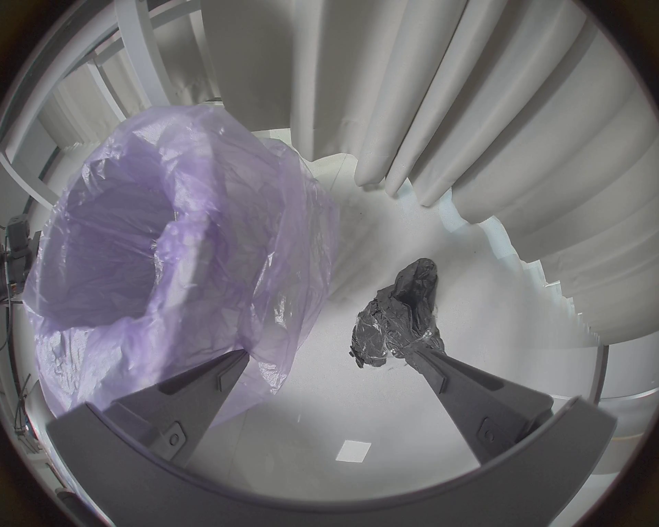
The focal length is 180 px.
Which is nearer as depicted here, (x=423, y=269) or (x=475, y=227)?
(x=423, y=269)

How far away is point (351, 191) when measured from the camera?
0.36 meters

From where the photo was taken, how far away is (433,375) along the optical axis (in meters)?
0.07

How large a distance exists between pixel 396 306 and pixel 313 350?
17.7cm

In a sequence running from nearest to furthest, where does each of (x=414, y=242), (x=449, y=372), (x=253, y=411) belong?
1. (x=449, y=372)
2. (x=253, y=411)
3. (x=414, y=242)

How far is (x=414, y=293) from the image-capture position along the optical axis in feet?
0.48

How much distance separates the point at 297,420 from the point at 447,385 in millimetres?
280

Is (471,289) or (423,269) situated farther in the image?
(471,289)

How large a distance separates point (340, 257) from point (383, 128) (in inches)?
8.68

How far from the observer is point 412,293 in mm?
147

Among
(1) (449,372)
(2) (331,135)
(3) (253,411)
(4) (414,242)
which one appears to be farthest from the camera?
(4) (414,242)

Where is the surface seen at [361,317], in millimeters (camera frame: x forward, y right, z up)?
(215, 41, -65)

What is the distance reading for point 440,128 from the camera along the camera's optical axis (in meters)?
0.23

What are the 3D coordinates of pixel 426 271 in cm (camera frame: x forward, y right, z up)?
(14.0, 8.3, -0.5)

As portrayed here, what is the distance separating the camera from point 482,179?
264mm

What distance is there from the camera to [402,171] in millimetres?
271

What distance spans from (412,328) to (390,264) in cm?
19.0

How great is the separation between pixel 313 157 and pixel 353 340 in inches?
13.39

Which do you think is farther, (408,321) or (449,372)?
(408,321)

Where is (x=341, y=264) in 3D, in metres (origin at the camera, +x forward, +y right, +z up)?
(0.312, 0.021, 0.003)

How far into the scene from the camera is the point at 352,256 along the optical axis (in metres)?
0.32

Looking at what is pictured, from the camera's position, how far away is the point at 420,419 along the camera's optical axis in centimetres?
24.2

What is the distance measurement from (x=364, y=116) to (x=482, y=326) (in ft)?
1.58
